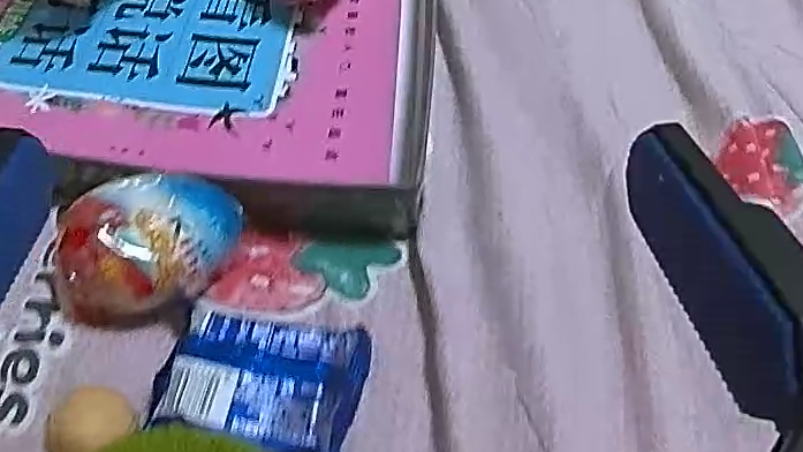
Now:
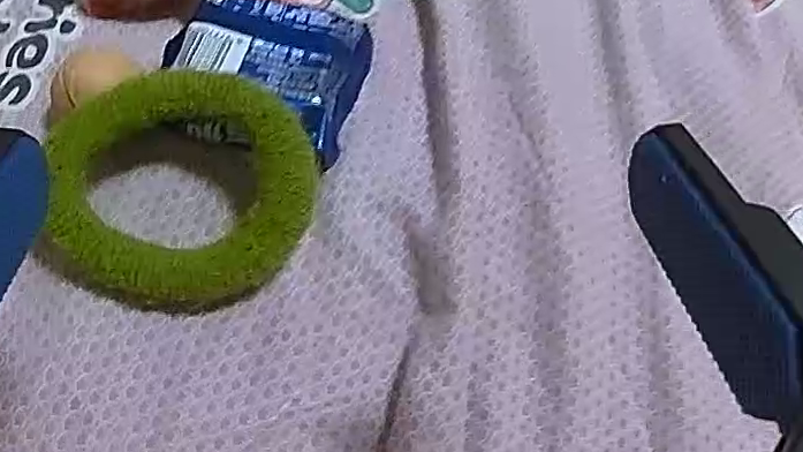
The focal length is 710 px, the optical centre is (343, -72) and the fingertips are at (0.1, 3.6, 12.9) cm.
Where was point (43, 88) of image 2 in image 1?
[39, 412]
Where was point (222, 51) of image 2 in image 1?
[210, 392]
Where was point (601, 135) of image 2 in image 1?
[616, 423]
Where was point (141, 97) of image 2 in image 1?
out of view
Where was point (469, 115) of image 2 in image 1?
[474, 416]
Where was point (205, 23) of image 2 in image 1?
[191, 358]
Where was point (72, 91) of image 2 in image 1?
[64, 449]
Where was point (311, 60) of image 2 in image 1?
[303, 392]
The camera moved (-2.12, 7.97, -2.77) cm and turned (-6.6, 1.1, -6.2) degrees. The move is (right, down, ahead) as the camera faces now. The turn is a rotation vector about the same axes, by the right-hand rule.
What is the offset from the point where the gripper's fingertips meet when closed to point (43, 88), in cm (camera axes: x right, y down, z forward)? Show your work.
In image 1: (39, 412)
Lens distortion: too large to triangulate
Depth ~ 24.1 cm
Right of the camera ~ -11.1 cm
Down from the camera ~ 5.9 cm
From the fingertips = (right, down, depth) - fingertips = (-11.1, 5.9, 24.1) - (0.1, 3.6, 12.9) = (-11.2, 2.3, 11.2) cm
Between the fingers? no
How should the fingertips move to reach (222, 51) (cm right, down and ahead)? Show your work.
In image 1: (210, 392)
Lens distortion: too large to triangulate
Depth ~ 23.3 cm
Right of the camera = (x - centre x) * depth / focal length = (222 - 343) * 23.3 / 710 = -4.0 cm
Down from the camera = (y - centre y) * depth / focal length = (51 - (-72)) * 23.3 / 710 = 4.0 cm
From the fingertips = (right, down, depth) - fingertips = (-4.0, 4.0, 23.3) - (0.1, 3.6, 12.9) = (-4.1, 0.4, 10.4) cm
Between the fingers? no
